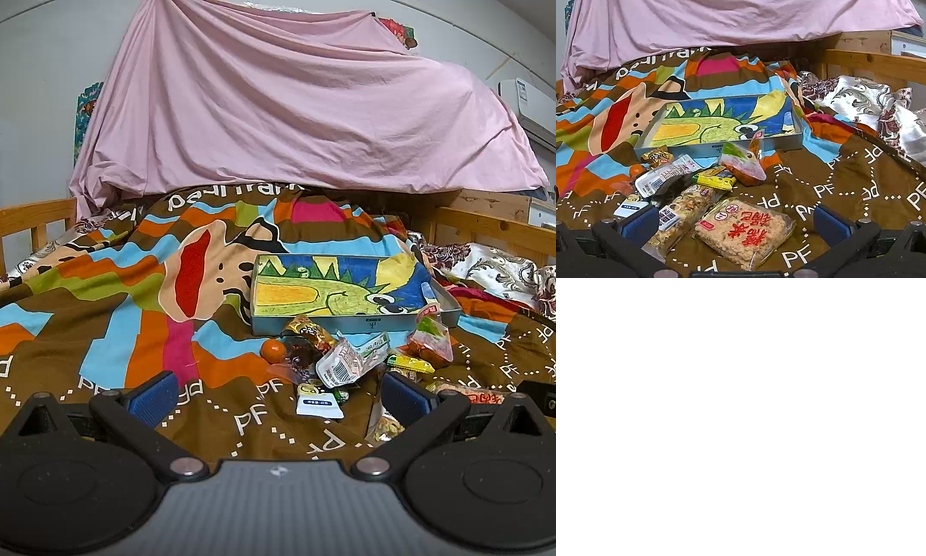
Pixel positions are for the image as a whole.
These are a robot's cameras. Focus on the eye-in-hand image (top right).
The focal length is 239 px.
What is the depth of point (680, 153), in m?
0.467
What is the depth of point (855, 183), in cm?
29.9
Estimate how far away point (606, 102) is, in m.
0.618
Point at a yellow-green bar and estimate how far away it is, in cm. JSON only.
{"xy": [716, 178], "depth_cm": 33.2}
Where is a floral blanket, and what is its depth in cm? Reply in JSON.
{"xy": [924, 134], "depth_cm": 27.3}
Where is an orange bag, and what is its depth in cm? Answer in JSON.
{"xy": [746, 167], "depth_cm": 34.4}
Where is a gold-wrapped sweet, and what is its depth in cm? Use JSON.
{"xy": [657, 157], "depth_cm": 40.4}
